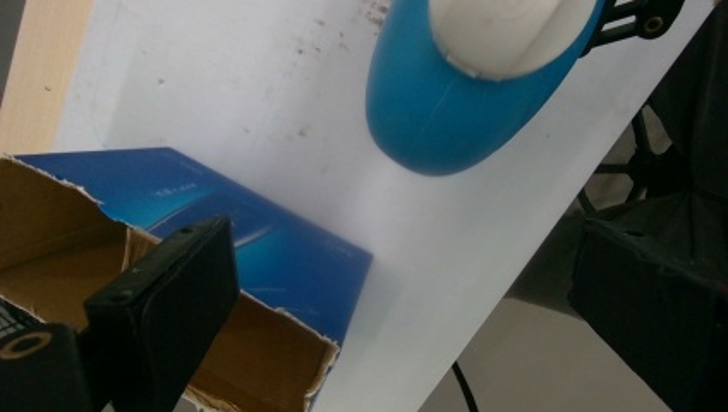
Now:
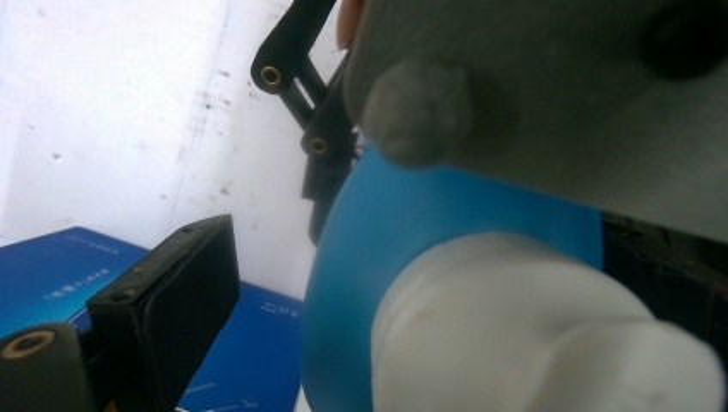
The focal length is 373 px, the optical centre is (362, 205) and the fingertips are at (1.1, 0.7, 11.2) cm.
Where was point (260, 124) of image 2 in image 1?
[344, 75]
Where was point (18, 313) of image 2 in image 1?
[128, 203]
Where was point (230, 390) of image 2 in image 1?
[297, 295]
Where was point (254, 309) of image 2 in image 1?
[316, 244]
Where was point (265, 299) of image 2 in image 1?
[326, 237]
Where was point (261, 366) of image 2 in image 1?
[322, 287]
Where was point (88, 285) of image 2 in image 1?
[181, 193]
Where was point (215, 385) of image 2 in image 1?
[284, 290]
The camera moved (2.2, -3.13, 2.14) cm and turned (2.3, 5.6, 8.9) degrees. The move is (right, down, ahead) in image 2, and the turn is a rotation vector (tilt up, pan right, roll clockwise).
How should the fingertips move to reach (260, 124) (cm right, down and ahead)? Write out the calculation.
Same point in image 1: (344, 75)
Lens distortion: small
Corrected for the turn = (344, 75) rotated by (-2.3, -5.6, -8.9) degrees = (289, 97)
Disparity in x = 289 - 260 = 29 px
Pixels from centre = 289 - 362 = -73 px
Depth = (focal length * move right - pixels from centre * move ahead) / disparity = (373 * 2.2 - (-73) * 2.14) / 29 = (820.6 - (-156.22)) / 29 = 976.82 / 29 = 33.7 cm
Right of the camera = (x - centre x) * depth / focal length = (260 - 362) * 33.7 / 373 = -9.2 cm
Down from the camera = (y - centre y) * depth / focal length = (124 - 205) * 33.7 / 373 = -7.3 cm
From the fingertips = (right, down, depth) - fingertips = (-9.2, -7.3, 33.7) - (1.1, 0.7, 11.2) = (-10.3, -8.0, 22.5) cm
If I closed now, would that point be between the fingertips? no
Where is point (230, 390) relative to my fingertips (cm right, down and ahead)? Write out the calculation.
Same point in image 1: (297, 295)
Lens distortion: small
Corrected for the turn = (297, 295) rotated by (-2.3, -5.6, -8.9) degrees = (274, 325)
Disparity in y = 325 - 390 = -65 px
Pixels from centre = 325 - 205 = 120 px
Depth = (focal length * move down - pixels from centre * move ahead) / disparity = (373 * (-3.13) - 120 * 2.14) / (-65) = (-1167.49 - 256.8) / (-65) = -1424.29 / (-65) = 21.9 cm
Right of the camera = (x - centre x) * depth / focal length = (230 - 362) * 21.9 / 373 = -7.8 cm
Down from the camera = (y - centre y) * depth / focal length = (390 - 205) * 21.9 / 373 = 10.9 cm
From the fingertips = (right, down, depth) - fingertips = (-7.8, 10.9, 21.9) - (1.1, 0.7, 11.2) = (-8.9, 10.2, 10.7) cm
If I closed now, would that point be between the fingertips? no
